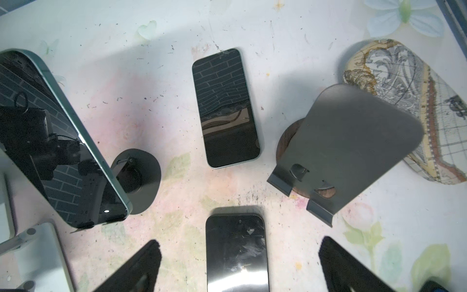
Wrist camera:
To avoid the dark phone at pixel (222,96), does the gripper need to move down or up in the image?
=> down
To bring the dark round stand at pixel (138,177) to the dark phone at pixel (222,96), is the motion to the right or to the left in the image?
=> right
Direction in the image for moving the dark phone at pixel (222,96) to the dark round stand at pixel (138,177)? Answer up or down.
=> down
Would a 300 millimetres forward shift leave the gripper's fingertips short of the dark phone at pixel (222,96)?
=> no
